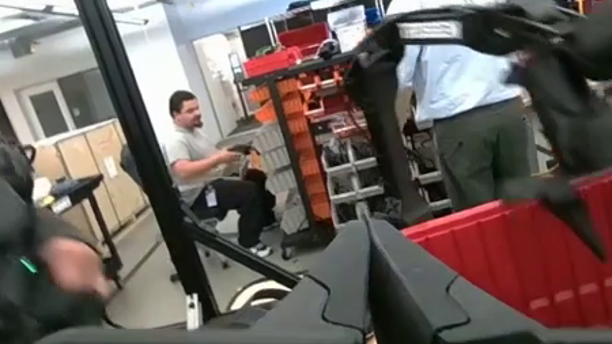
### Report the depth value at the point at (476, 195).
Around 1.67 metres

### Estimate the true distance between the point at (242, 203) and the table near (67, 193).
Around 1.08 metres

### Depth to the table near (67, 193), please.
Around 2.76 metres

